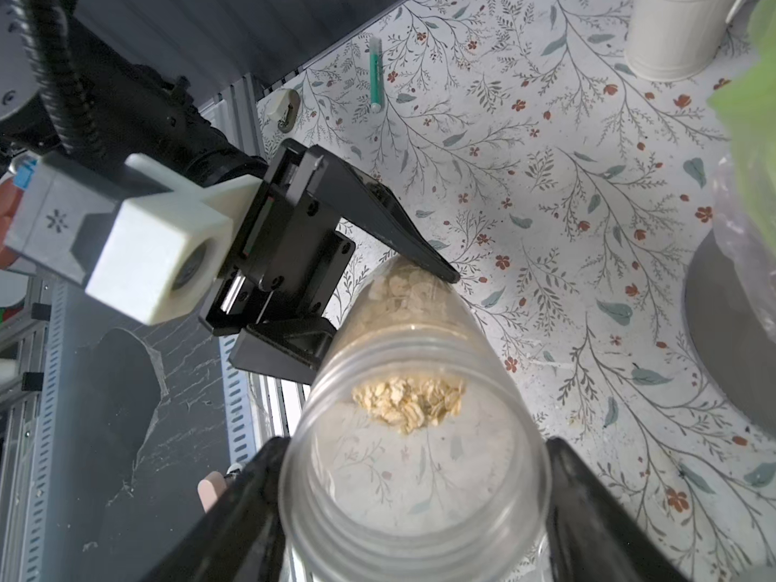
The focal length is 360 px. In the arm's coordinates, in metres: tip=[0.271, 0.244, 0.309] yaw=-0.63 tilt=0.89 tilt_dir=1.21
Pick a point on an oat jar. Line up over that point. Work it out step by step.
Oat jar: pixel (413, 484)
Going straight down, the gripper lands at: (517, 424)
Error right in the image ≈ -0.004 m
Error up in the image ≈ -0.005 m
Image right, in the arm's axes = (cos(yaw), sin(yaw)) = (cos(-0.63), sin(-0.63)) = (0.808, -0.589)
Image up, in the arm's axes = (-sin(yaw), cos(yaw)) = (0.589, 0.808)
Move = error right × image right + error up × image up = -0.004 × (0.808, -0.589) + (-0.005) × (0.589, 0.808) = (-0.006, -0.002) m
New position = tip + move = (0.271, 0.244) + (-0.006, -0.002) = (0.265, 0.242) m
Length of the move = √((-0.006)² + (-0.002)²) = 0.006 m
Lined up already (within 0.02 m)? 0.006 < 0.02, so yes
